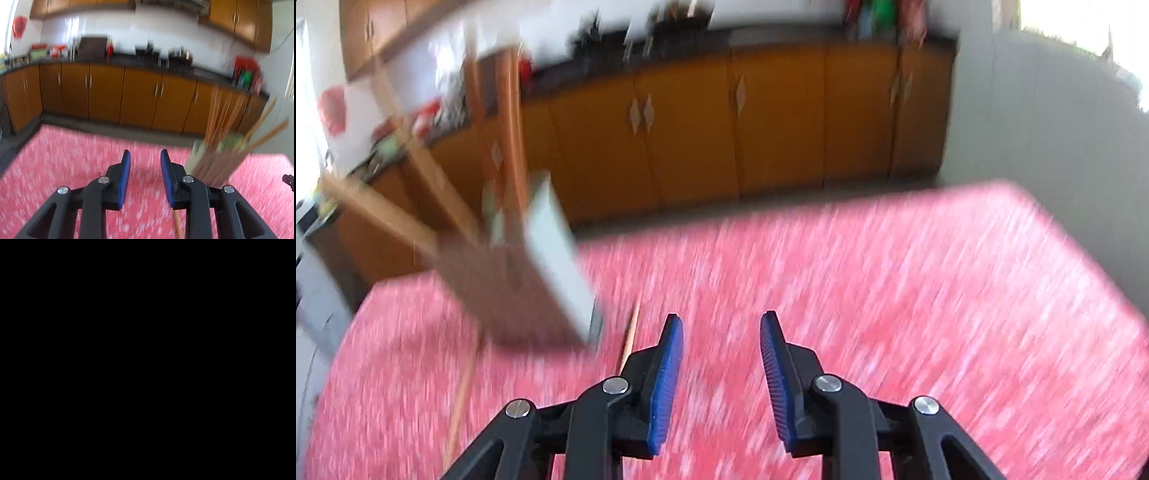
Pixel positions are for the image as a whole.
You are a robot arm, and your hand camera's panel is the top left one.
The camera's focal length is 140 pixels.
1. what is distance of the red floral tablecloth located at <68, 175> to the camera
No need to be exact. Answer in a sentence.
I'd say 0.3 meters.
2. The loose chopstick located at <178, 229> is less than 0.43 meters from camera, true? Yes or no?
yes
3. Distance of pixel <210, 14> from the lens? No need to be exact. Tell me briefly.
Looks like 1.1 meters.
